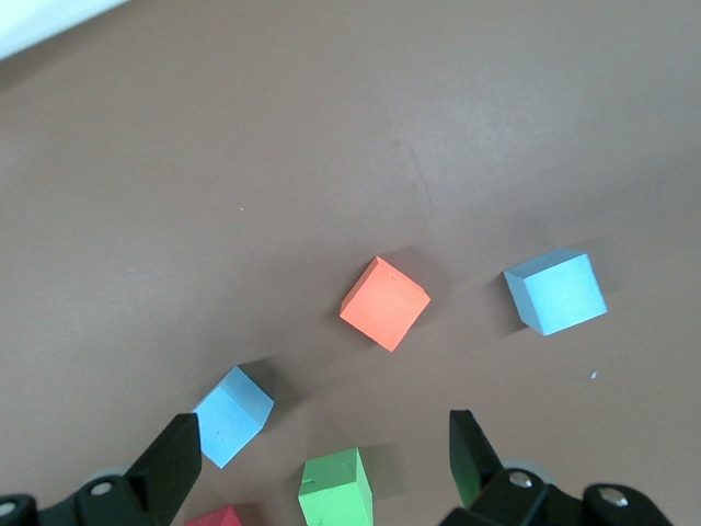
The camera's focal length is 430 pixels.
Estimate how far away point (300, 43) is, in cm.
41.8
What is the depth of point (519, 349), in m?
0.448
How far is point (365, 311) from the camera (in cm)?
38.8
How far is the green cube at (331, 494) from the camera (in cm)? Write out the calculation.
Actual size ≈ 7.2 cm
Edges: (300, 502), (368, 485)
Apparent size = √((368 - 300)² + (502 - 485)²) = 70 px
Distance from the camera = focal length · actual size / apparent size = 430 · 7.2 / 70 = 44.2 cm
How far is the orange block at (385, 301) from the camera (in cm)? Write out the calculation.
Actual size ≈ 6.4 cm
Edges: (363, 332), (404, 275)
Apparent size = √((404 - 363)² + (332 - 275)²) = 70 px
Distance from the camera = focal length · actual size / apparent size = 430 · 6.4 / 70 = 39.3 cm
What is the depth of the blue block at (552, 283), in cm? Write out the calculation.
Actual size ≈ 7.2 cm
Edges: (542, 256), (569, 326)
Apparent size = √((569 - 542)² + (326 - 256)²) = 75 px
Distance from the camera = focal length · actual size / apparent size = 430 · 7.2 / 75 = 41.3 cm
